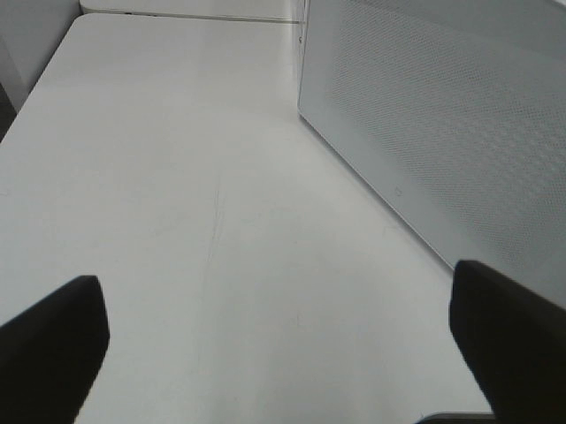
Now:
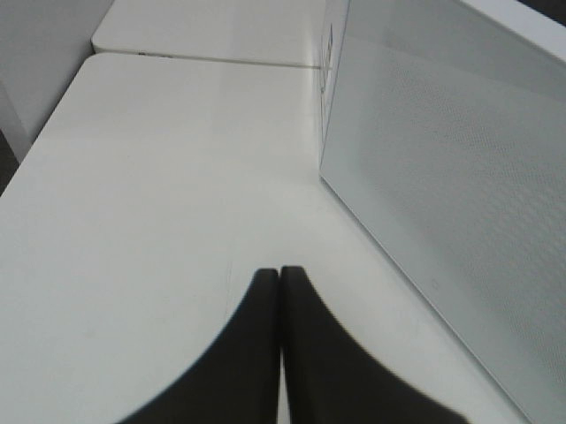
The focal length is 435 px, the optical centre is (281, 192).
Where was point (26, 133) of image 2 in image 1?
[24, 84]
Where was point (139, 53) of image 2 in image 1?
[125, 13]
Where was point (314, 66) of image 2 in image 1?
[293, 21]
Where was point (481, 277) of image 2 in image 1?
[434, 177]
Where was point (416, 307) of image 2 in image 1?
[384, 217]
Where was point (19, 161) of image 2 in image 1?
[17, 111]
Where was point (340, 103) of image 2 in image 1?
[312, 40]
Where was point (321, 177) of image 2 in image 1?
[299, 114]
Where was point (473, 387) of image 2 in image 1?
[431, 276]
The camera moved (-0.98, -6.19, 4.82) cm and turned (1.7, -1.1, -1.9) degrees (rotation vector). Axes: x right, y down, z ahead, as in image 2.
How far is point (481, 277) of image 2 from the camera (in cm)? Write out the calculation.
In image 1: (434, 177)
Lens distortion: small
Corrected for the turn = (434, 177) rotated by (-1.7, 1.1, 1.9) degrees = (444, 195)
Disparity in y = 195 - 277 = -82 px
Pixels from centre = 195 - 192 = 3 px
Depth = (focal length * move down - pixels from centre * move ahead) / disparity = (435 * (-6.19) - 3 * 4.82) / (-82) = (-2692.65 - 14.46) / (-82) = -2707.11 / (-82) = 33.0 cm
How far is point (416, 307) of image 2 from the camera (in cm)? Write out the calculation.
In image 1: (384, 217)
Lens distortion: small
Corrected for the turn = (384, 217) rotated by (-1.7, 1.1, 1.9) degrees = (392, 234)
Disparity in y = 234 - 307 = -73 px
Pixels from centre = 234 - 192 = 42 px
Depth = (focal length * move down - pixels from centre * move ahead) / disparity = (435 * (-6.19) - 42 * 4.82) / (-73) = (-2692.65 - 202.44) / (-73) = -2895.09 / (-73) = 39.7 cm
